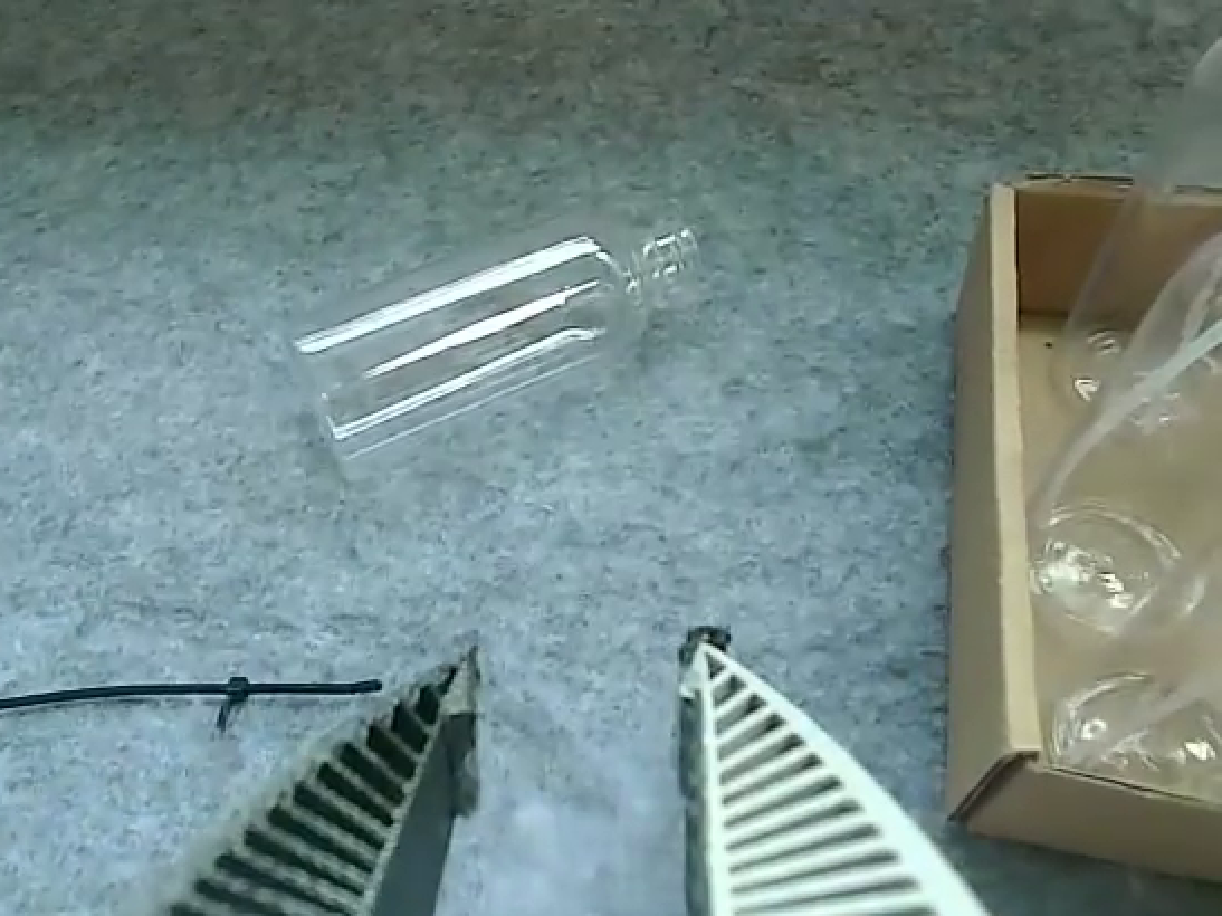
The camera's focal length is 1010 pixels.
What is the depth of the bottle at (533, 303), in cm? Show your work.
True size ≈ 12.3 cm
Edges: (315, 402), (690, 233)
Apparent size = √((690 − 315)² + (402 − 233)²) = 411 px
Distance from the camera = focal length × true size ÷ apparent size = 1010 × 12.3 ÷ 411 = 30.2 cm
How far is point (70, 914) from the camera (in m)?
0.214
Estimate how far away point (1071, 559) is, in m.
0.231
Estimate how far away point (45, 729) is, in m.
0.237
